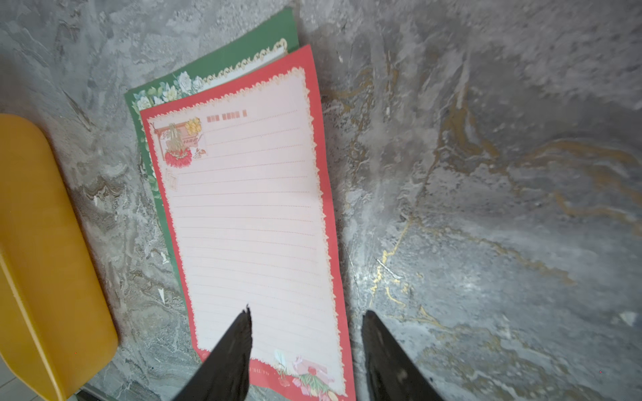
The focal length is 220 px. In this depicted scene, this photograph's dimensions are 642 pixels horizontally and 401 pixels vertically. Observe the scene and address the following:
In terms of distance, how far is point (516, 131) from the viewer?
101mm

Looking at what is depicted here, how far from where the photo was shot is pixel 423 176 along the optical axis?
12.0cm

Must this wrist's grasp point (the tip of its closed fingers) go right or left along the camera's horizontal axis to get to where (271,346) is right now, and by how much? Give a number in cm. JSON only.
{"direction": "left", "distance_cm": 3.3}

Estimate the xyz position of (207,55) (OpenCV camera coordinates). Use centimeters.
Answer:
(-7.0, -9.3, 15.6)

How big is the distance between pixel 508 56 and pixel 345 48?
2.86 inches

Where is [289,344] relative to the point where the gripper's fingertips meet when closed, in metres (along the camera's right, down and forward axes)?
(-0.016, 0.063, 0.092)

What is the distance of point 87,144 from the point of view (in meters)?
0.244

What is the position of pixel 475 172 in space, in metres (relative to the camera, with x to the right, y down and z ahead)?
(0.082, -0.012, 0.110)

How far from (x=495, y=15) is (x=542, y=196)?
7.7 cm

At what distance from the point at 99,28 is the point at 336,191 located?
9.69 inches

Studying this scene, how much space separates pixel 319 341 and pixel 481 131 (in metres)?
0.165

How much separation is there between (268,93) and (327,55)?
0.041m

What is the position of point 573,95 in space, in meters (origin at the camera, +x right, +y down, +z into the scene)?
(0.108, -0.039, 0.091)

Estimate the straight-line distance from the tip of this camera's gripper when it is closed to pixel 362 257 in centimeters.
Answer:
6.2

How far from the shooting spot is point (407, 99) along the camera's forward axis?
11.5cm

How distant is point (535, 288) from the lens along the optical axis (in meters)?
0.112

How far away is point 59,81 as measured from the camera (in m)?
0.239

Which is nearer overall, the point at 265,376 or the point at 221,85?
the point at 221,85

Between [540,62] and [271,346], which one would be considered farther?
[271,346]

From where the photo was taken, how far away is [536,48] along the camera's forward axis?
92 mm

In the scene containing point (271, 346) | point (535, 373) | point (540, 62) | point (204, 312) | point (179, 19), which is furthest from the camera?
point (204, 312)

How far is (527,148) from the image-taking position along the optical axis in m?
0.101

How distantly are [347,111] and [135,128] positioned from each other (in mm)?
194

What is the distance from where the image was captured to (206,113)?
0.168 meters

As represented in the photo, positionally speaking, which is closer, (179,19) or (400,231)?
(400,231)

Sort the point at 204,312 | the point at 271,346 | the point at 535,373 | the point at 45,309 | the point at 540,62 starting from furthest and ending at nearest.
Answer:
the point at 45,309
the point at 204,312
the point at 271,346
the point at 535,373
the point at 540,62

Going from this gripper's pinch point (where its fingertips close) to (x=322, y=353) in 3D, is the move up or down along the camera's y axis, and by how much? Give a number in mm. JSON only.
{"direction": "down", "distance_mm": 62}
